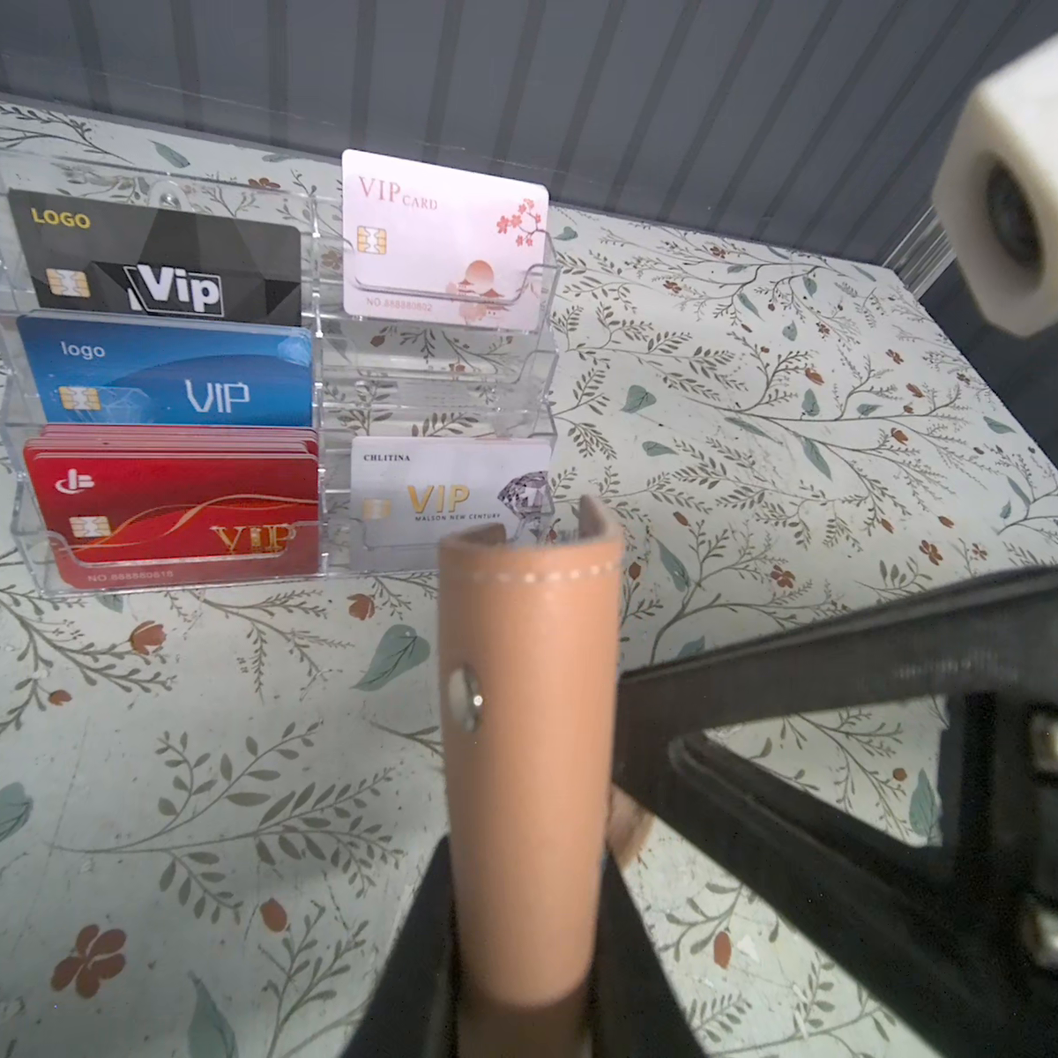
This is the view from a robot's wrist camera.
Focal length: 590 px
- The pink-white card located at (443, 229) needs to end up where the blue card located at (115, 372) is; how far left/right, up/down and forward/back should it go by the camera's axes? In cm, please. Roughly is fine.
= 11 to the left / 7 down / 4 back
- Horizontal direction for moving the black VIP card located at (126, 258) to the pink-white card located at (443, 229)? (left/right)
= right
